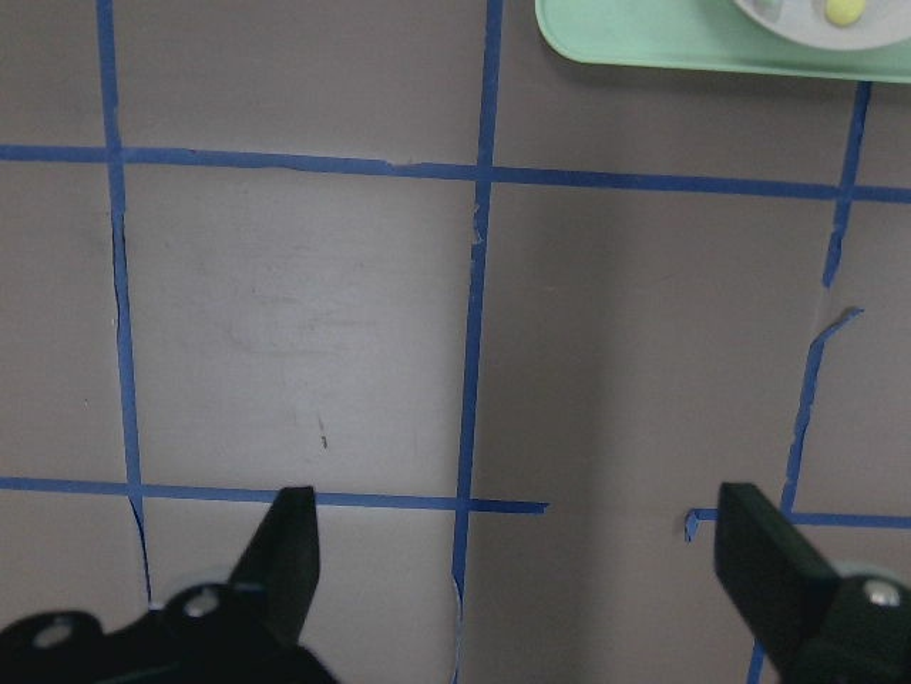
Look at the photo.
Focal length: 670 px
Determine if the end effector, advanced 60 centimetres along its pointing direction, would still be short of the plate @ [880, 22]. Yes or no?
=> No.
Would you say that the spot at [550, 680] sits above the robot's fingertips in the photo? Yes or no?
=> No.
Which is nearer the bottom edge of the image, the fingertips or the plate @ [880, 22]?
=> The fingertips are closer to the bottom edge than the plate @ [880, 22].
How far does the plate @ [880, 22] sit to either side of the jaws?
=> Something like 23.5 centimetres right.
